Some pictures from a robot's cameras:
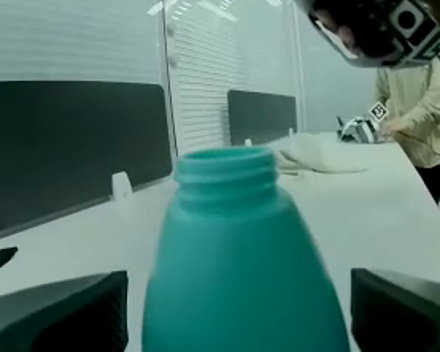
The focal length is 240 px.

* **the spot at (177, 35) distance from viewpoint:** 62.6 cm
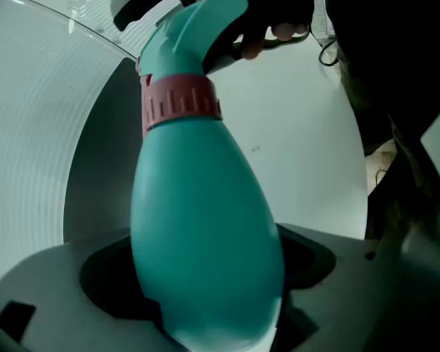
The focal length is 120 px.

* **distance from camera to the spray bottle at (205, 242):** 5.2 cm
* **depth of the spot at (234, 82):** 28.5 cm
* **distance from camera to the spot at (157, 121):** 6.2 cm
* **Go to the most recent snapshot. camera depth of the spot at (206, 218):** 5.4 cm
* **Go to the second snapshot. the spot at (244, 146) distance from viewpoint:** 24.5 cm
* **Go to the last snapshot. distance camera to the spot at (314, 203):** 17.3 cm
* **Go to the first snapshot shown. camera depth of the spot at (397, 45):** 17.9 cm
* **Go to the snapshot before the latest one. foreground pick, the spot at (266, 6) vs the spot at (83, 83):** The spot at (83, 83)
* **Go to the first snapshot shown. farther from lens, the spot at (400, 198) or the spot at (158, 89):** The spot at (158, 89)
